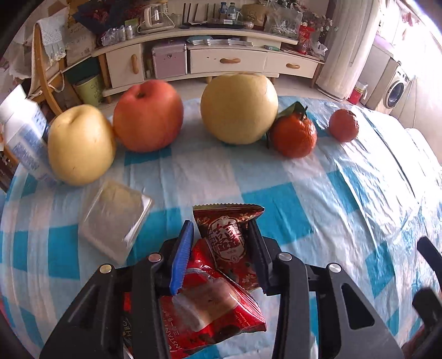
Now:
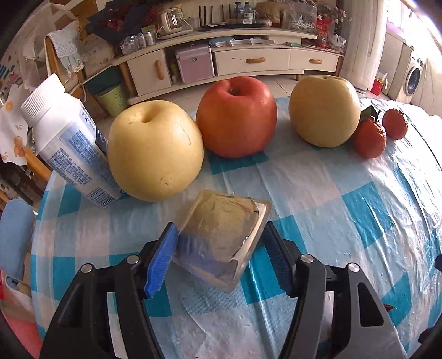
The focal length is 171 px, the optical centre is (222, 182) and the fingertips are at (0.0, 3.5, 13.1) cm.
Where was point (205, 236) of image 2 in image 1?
[105, 219]
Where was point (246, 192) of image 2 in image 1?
[143, 184]
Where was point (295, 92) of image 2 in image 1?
[206, 91]
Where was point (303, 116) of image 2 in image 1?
[212, 114]
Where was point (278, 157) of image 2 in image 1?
[182, 153]
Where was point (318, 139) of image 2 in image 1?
[227, 136]
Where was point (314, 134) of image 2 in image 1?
[223, 131]
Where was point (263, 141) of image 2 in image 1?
[165, 138]
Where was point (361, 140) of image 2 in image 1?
[279, 138]
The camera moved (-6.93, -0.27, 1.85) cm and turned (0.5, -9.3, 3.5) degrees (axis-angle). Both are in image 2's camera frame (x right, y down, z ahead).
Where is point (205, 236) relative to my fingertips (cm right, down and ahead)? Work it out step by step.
Same point in image 1: (105, 219)
Lens distortion: too large to triangulate
Depth: about 10.9 cm
Right of the camera: about -1.1 cm
Down from the camera: about 3.6 cm
Offset = (right, down, depth) - fingertips = (-1.1, 3.6, 10.9) - (0.0, 3.5, 13.1) = (-1.1, 0.1, -2.2) cm
If I closed now, would that point be between the fingertips? yes
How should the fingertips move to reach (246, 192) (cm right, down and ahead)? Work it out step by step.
Same point in image 1: (143, 184)
Lens distortion: too large to triangulate
Depth: about 14.3 cm
Right of the camera = (x - centre x) * depth / focal length = (246 - 222) * 14.3 / 171 = 2.0 cm
Down from the camera = (y - centre y) * depth / focal length = (192 - 182) * 14.3 / 171 = 0.8 cm
Offset = (right, down, depth) - fingertips = (2.0, 0.8, 14.3) - (0.0, 3.5, 13.1) = (2.0, -2.7, 1.2) cm
If I closed now, would that point be between the fingertips? no
